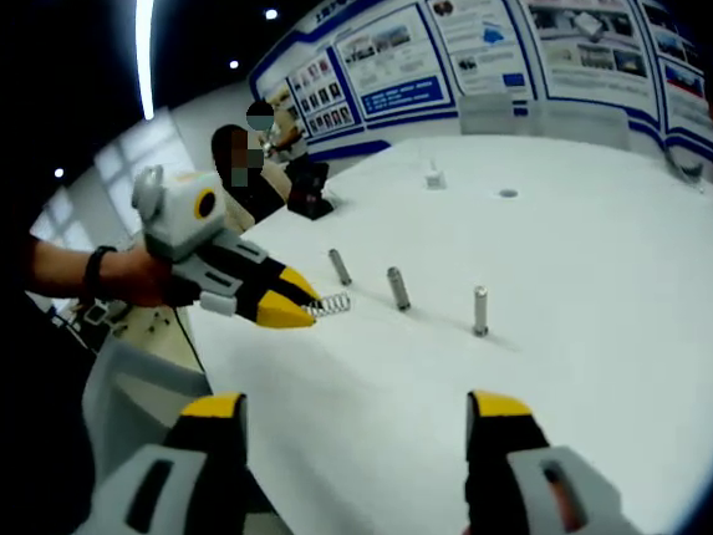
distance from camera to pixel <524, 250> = 0.31 meters
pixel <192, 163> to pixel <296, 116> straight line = 1.96 meters
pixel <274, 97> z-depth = 3.47 meters
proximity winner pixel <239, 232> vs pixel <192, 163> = Pixel <239, 232>
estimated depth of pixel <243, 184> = 0.97 meters
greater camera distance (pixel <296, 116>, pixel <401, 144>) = Pixel <296, 116>
